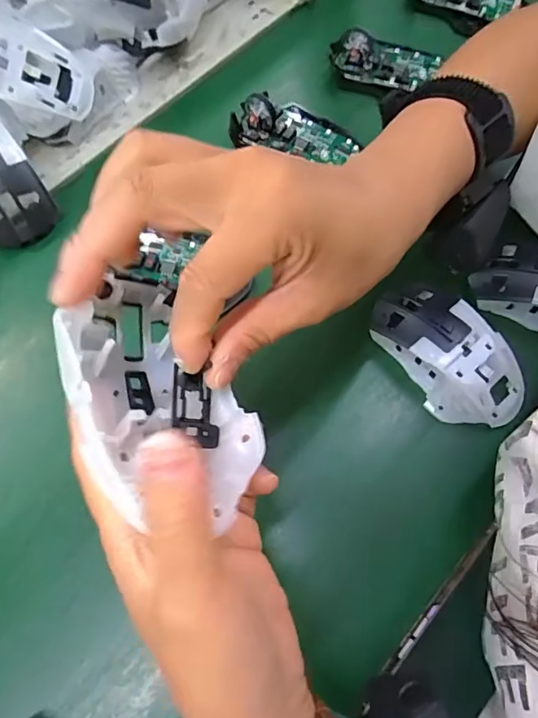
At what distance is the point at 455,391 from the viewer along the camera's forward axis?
298 mm

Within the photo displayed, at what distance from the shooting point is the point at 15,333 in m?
0.384

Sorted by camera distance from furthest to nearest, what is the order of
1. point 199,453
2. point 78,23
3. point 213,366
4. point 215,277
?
point 78,23 → point 213,366 → point 215,277 → point 199,453

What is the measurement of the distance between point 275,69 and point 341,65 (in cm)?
5.6

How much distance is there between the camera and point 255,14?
48.5 centimetres

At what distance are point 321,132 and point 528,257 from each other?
0.632 ft

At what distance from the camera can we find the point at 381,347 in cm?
33.5

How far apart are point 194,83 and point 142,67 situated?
0.152ft

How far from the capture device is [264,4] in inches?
19.30

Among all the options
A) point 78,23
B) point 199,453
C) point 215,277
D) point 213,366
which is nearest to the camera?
point 199,453

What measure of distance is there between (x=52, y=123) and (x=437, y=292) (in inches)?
12.10

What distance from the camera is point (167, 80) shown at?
45.3cm

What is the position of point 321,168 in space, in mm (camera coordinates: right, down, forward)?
(21, -74, 202)

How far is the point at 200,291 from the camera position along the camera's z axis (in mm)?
175

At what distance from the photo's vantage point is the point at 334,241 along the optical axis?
18.6cm

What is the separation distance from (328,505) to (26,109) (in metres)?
0.348

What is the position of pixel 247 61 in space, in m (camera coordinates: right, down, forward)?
(-0.016, -0.253, 0.455)

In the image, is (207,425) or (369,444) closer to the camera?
(207,425)

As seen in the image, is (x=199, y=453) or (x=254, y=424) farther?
(x=254, y=424)

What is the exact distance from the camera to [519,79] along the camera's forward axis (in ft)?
0.910

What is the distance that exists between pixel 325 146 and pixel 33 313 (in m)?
0.257

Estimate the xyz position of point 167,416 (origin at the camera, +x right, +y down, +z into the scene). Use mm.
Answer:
(-40, 24, 202)

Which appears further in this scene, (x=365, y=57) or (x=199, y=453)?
(x=365, y=57)
